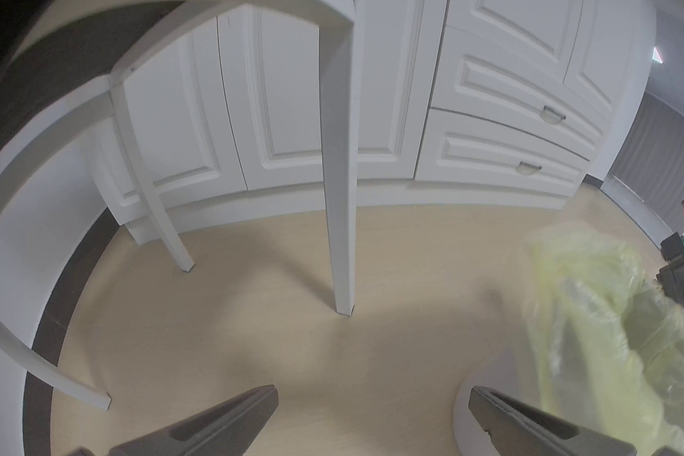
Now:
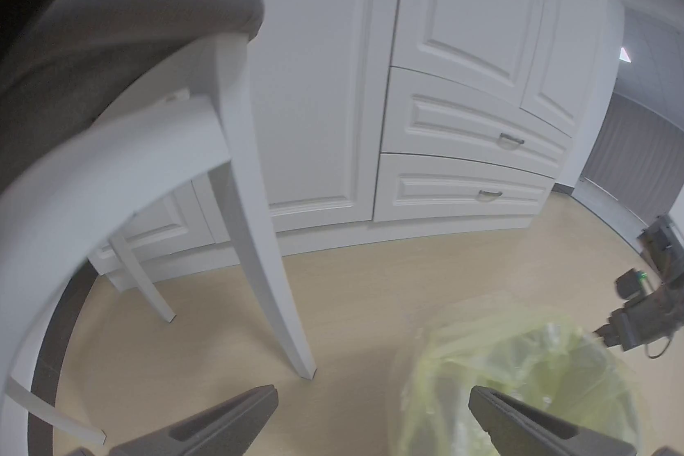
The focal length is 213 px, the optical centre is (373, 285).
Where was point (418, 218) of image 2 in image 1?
[458, 183]
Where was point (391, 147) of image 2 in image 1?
[440, 103]
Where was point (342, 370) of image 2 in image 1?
[383, 322]
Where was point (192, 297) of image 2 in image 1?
[218, 246]
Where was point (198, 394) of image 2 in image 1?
[219, 343]
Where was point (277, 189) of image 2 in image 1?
[320, 135]
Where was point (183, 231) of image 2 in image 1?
[215, 175]
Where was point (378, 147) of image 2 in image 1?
[427, 102]
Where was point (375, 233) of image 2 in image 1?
[414, 194]
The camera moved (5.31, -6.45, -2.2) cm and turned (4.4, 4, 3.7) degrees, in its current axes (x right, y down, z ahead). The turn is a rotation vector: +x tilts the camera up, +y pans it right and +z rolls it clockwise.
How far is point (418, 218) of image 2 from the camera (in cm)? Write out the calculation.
In image 1: (458, 183)
Lens distortion: too large to triangulate
Depth ≈ 61.0 cm
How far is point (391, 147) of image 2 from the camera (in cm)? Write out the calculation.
In image 1: (440, 103)
Lens distortion: too large to triangulate
Depth ≈ 42.0 cm
